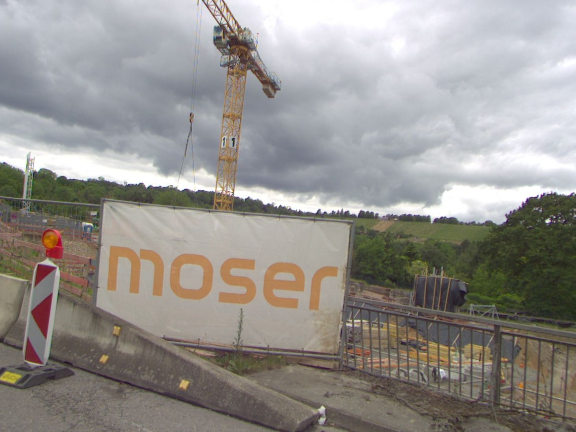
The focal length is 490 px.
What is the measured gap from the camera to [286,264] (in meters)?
6.56

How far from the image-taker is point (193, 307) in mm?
6438

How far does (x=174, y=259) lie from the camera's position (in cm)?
644

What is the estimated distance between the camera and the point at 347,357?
702 cm

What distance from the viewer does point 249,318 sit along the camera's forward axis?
6.51 metres

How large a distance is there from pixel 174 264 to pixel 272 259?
1322 millimetres

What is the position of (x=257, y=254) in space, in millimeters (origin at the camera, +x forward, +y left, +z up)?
(6536, 425, -501)

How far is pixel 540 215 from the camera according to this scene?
8093 centimetres

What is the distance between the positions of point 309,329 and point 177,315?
1.81m

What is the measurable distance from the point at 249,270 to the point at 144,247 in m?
1.45

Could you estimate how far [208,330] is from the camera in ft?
21.3

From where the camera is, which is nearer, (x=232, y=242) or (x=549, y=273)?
(x=232, y=242)

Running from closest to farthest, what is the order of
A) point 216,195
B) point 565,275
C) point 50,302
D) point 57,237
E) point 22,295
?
point 50,302 < point 22,295 < point 57,237 < point 216,195 < point 565,275

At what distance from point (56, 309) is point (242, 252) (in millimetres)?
2487

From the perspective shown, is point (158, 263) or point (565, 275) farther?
point (565, 275)

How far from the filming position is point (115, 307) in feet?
21.1

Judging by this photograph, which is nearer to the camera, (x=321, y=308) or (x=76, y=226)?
(x=321, y=308)

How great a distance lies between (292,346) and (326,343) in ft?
1.54

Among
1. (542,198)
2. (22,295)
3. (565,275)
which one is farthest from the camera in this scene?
(542,198)

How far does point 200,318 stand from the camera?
21.1 feet

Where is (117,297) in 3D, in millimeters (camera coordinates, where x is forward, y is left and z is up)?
(6449, 2351, -1075)

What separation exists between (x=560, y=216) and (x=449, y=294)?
33.0m

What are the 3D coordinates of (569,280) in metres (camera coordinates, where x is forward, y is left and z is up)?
(79.96, -43.53, -9.80)
